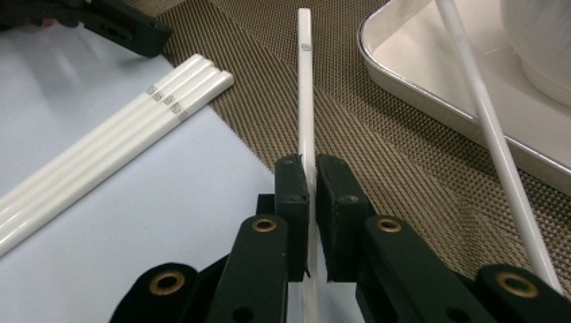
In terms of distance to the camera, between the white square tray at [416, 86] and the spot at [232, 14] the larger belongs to the spot at [232, 14].
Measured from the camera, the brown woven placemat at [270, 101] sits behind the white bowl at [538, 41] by 0.045 m.
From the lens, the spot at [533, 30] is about 0.106 m away.
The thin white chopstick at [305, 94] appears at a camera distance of 0.125 m.
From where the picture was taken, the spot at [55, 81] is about 0.174 m away.
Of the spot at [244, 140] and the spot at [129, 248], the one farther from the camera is the spot at [244, 140].
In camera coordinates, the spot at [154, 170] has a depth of 0.138 m.
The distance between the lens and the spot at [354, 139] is 0.137 m.
